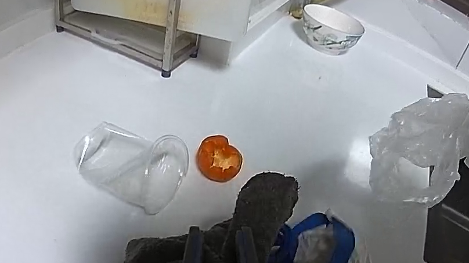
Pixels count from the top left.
Moving the tipped plastic cup away from the photo's centre by pulling: which side is the puller on, right or left?
1) right
2) left
2
Sliding the camera sideways to centre the tipped plastic cup, which way should it move, right or left?
1) right
2) left
2
